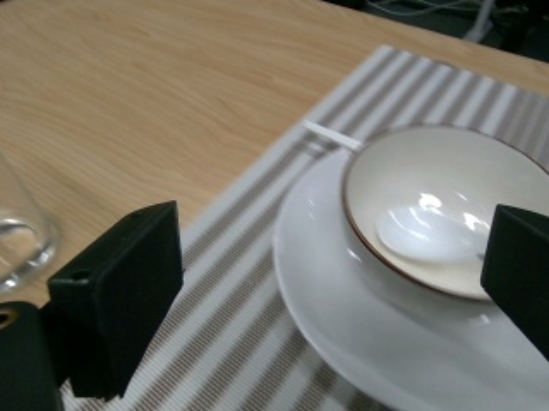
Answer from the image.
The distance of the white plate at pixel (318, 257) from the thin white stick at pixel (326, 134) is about ten centimetres.
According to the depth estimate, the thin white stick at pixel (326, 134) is twenty-nine centimetres from the camera.
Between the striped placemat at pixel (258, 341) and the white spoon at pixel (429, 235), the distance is thirteen centimetres.
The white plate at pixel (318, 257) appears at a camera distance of twenty-four centimetres.
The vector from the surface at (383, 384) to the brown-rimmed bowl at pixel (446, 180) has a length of thirteen centimetres.
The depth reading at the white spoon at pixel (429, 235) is twenty-four centimetres.
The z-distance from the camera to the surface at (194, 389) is twenty centimetres.
